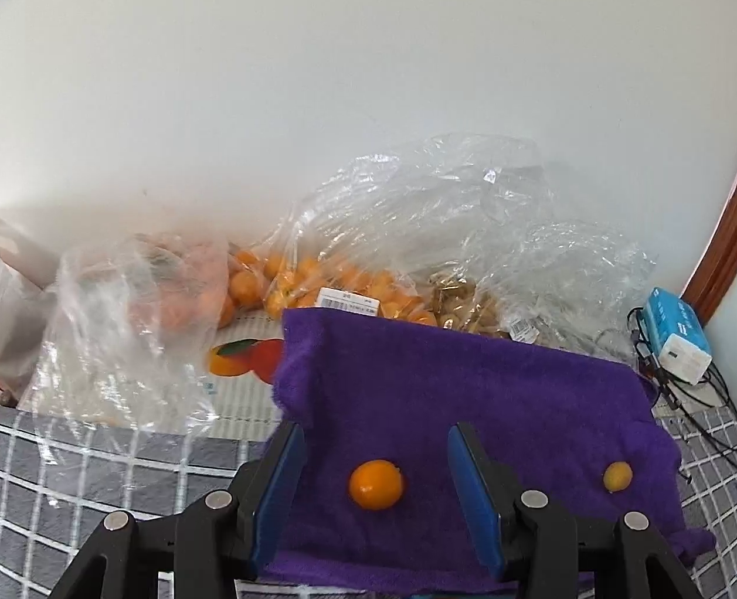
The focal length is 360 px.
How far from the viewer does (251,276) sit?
1.136 feet

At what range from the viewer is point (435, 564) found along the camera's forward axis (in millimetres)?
179

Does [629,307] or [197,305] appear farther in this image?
[629,307]

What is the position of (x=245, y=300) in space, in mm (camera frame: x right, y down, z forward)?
(-121, 0, 344)

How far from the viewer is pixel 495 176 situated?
357mm

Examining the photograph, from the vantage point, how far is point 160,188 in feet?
1.137

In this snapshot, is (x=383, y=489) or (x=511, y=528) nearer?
(x=511, y=528)

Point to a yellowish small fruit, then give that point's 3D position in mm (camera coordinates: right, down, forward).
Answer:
(618, 476), at (208, 140, 218)

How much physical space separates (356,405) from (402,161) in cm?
20.6

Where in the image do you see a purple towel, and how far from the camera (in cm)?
(470, 389), 30.1 cm

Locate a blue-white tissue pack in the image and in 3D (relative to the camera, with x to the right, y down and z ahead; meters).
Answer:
[678, 335], at (0.412, 0.034, 0.346)

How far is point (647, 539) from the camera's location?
0.047 metres

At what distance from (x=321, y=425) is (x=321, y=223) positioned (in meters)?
0.188

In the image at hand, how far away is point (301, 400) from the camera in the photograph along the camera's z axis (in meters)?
0.231

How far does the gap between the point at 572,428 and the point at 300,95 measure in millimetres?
406

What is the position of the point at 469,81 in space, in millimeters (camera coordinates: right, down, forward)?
(100, -224, 307)

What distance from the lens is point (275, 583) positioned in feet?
0.530

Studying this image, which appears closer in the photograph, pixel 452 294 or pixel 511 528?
pixel 511 528

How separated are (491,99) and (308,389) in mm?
329

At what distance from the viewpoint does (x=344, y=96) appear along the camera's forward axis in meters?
0.314
